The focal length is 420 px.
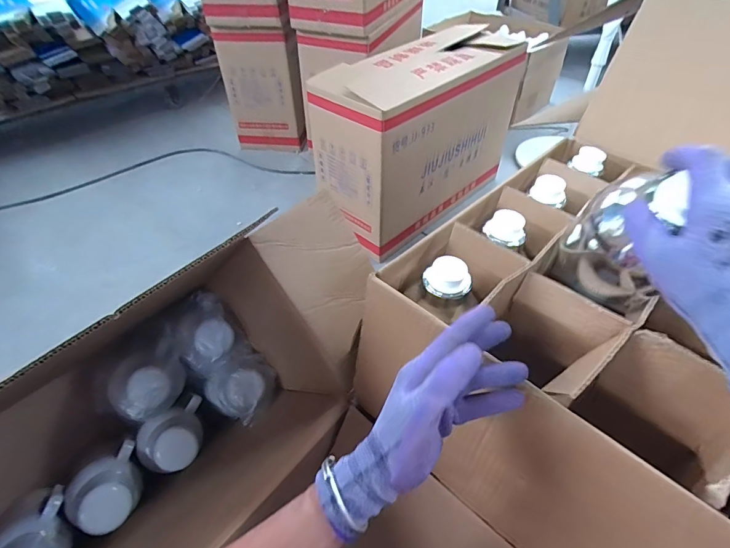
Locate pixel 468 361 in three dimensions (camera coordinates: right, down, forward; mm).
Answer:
(74, 63, 298)

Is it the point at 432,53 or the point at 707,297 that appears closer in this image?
the point at 707,297

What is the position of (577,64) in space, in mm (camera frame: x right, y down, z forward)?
(1159, -1139, 2268)

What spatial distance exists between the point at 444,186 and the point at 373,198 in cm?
35.1

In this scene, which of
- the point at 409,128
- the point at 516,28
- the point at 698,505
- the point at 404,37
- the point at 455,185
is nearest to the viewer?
the point at 698,505

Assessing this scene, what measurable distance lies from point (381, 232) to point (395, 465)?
1.091m

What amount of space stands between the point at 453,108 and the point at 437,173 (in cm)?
21.6

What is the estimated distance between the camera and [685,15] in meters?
0.607

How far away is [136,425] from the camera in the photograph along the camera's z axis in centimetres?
85.7

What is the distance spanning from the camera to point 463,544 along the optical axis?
0.515m

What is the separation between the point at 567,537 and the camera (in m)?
0.416

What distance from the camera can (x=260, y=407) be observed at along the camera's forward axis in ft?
2.716

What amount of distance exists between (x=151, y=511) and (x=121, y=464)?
0.344 feet

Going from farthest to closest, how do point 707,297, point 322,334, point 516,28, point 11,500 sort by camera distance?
point 516,28, point 11,500, point 322,334, point 707,297

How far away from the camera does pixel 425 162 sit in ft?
4.353

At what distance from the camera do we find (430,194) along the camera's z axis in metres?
1.458

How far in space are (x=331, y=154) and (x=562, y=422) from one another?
1.109 m

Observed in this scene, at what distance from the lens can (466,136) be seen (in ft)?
4.698

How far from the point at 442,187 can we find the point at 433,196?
48mm

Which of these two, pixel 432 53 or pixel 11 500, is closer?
pixel 11 500

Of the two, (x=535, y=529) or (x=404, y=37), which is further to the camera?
(x=404, y=37)

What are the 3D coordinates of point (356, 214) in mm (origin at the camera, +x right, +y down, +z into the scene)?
(-27, -192, 1344)

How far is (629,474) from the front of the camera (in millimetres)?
335
